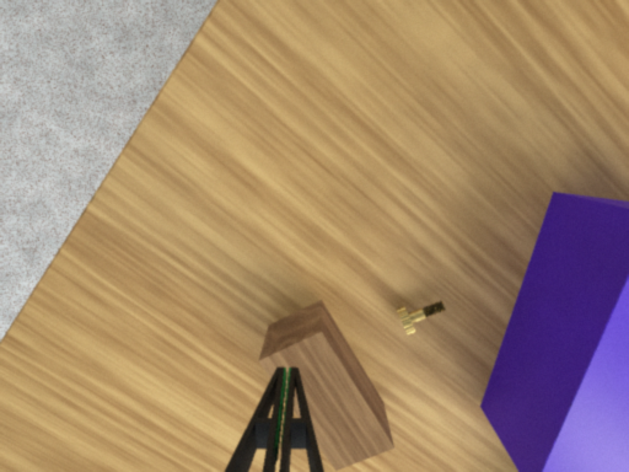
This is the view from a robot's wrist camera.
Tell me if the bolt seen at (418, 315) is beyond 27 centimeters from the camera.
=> No.
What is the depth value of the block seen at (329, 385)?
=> Around 15.7 centimeters.
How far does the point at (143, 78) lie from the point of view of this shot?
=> Around 80.4 centimeters.
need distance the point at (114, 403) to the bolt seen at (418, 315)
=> Around 19.4 centimeters.
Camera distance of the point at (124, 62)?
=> Around 79.4 centimeters.
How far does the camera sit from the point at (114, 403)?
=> Around 20.2 centimeters.
